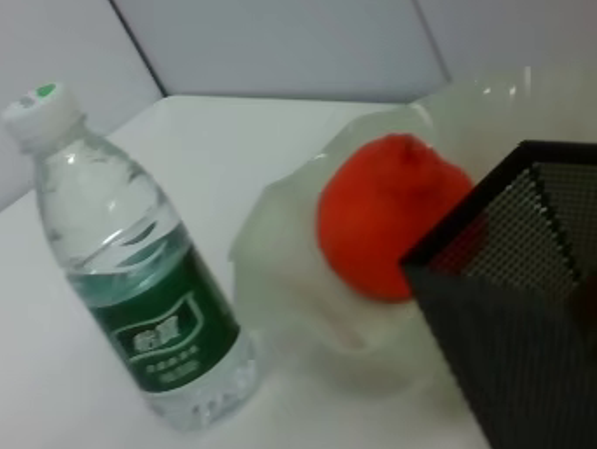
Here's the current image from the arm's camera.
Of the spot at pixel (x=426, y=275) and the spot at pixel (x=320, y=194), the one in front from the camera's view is the spot at pixel (x=426, y=275).
